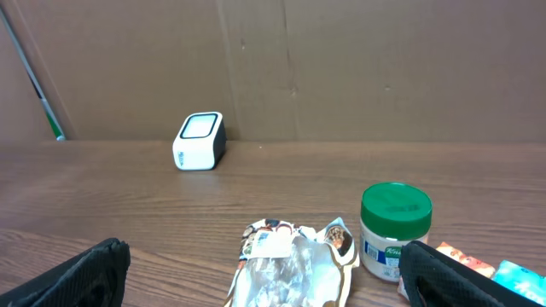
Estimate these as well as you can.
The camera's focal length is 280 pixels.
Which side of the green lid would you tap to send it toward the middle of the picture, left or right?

right

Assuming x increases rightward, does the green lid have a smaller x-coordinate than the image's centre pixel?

no

